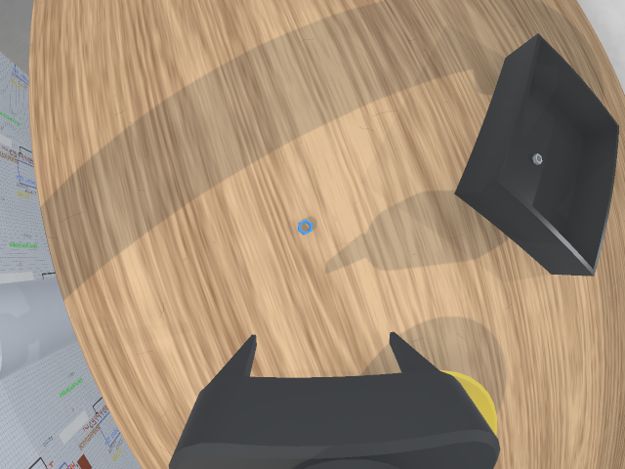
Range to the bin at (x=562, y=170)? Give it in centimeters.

That's 29.0 cm.

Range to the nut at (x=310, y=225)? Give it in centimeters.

That's 23.7 cm.

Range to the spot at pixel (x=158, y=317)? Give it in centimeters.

That's 22.0 cm.

